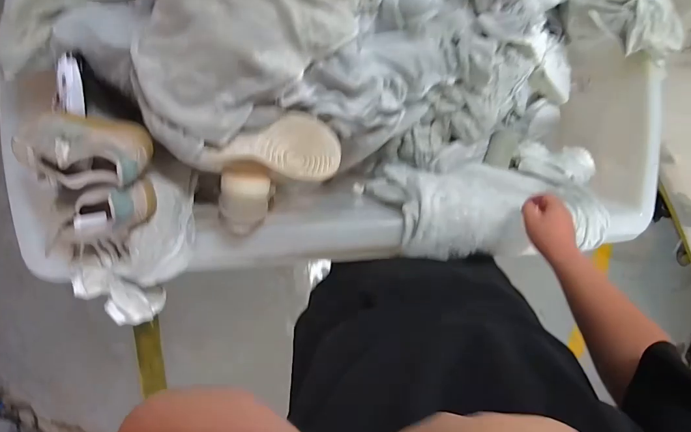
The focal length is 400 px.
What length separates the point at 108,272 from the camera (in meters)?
0.557

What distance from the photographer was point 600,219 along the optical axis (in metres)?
0.695

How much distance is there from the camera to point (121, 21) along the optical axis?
0.441 meters

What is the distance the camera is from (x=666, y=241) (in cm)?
152.9

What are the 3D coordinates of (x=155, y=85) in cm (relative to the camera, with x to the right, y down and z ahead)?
(-24.6, -17.8, 46.7)

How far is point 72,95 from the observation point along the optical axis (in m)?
0.456

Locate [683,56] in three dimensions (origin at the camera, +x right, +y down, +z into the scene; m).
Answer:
(0.967, -0.513, 0.789)

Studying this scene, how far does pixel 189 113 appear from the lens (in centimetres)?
49.4

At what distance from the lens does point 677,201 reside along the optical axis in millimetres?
1278

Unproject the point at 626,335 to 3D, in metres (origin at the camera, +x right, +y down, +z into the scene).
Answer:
(0.327, 0.127, 0.367)

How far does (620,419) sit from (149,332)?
1.585 meters

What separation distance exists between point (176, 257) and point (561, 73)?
97.1 cm

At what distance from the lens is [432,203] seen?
0.669m

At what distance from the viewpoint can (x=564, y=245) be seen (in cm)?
50.5

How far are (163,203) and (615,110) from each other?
937mm

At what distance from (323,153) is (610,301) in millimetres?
462

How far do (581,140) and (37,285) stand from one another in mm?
1901
